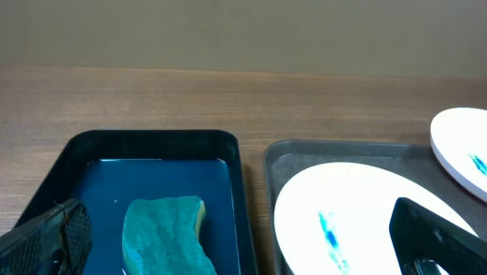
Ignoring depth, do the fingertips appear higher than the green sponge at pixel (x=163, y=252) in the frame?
Yes.

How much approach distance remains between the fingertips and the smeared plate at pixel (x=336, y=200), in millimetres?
178 millimetres more.

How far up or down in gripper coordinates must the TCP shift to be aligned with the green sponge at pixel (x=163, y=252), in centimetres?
It's 12.8 centimetres down in the gripper's frame.

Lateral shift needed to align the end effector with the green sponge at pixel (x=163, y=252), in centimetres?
About 5.8 centimetres left.

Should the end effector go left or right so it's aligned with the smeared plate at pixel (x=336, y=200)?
That's right.

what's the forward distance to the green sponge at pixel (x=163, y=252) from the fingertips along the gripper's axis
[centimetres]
Roughly 8.8 centimetres ahead of the tips.

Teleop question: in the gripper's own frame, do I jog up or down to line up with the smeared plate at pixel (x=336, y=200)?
Move down.

